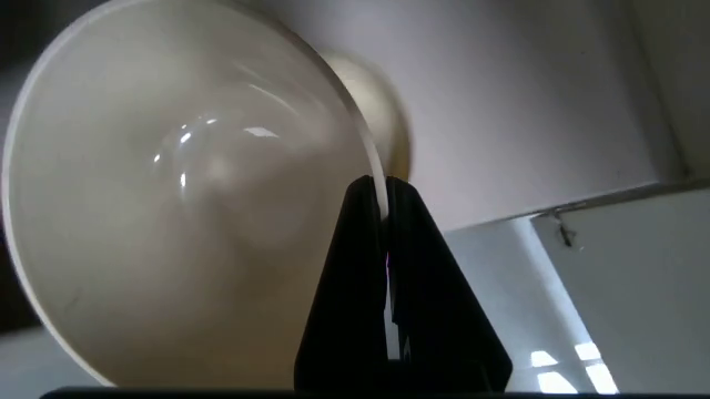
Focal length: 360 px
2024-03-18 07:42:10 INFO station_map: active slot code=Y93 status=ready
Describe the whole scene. A black two-fingered gripper holds the rim of a large, glossy, pale dish that fills the left side of the view. Behind it are a rounded pale object and a plain light surface with an edge. Bright patches of light reflect off a shiny grey area at the lower right.
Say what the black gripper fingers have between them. The rim of a pale, shiny dish
Please tell me the depth of pixel (104, 356) as seen from the camera. Round it. 0.15m
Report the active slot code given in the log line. The active slot code is Y93.
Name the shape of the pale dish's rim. Round
